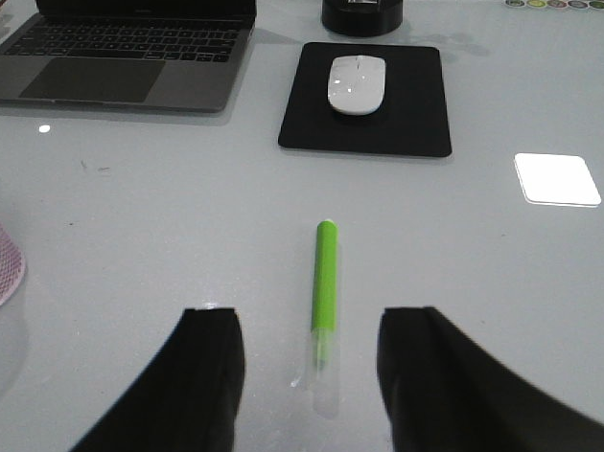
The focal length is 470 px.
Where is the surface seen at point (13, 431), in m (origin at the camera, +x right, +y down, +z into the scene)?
(-0.169, 0.121, 0.280)

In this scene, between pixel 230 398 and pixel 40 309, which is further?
pixel 40 309

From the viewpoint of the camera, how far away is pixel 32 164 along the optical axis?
1.446ft

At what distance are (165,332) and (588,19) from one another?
2.118 ft

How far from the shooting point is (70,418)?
285mm

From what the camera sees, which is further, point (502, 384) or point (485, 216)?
point (485, 216)

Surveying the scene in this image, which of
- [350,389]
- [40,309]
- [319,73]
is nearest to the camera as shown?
[350,389]

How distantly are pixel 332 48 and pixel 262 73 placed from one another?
9.8 cm

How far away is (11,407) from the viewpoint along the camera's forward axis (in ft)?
0.95

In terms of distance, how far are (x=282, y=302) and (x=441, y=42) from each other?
0.41 m

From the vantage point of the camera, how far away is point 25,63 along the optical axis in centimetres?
54.6

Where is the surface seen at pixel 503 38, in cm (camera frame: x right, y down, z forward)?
(24.8, -23.1, 58.3)

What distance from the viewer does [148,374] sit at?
0.09 meters

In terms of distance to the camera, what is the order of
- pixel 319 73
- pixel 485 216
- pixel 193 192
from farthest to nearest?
pixel 319 73 > pixel 193 192 > pixel 485 216

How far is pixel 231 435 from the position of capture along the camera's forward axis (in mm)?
95

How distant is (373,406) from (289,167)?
0.23 m

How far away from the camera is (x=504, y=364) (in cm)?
30.3

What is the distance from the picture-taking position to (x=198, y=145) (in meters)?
0.46

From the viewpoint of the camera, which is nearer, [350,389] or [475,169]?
[350,389]

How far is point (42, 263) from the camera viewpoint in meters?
0.36

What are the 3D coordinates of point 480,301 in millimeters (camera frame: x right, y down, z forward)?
(125, 53, 334)

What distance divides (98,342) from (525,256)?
312 millimetres

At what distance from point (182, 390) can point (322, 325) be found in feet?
0.77
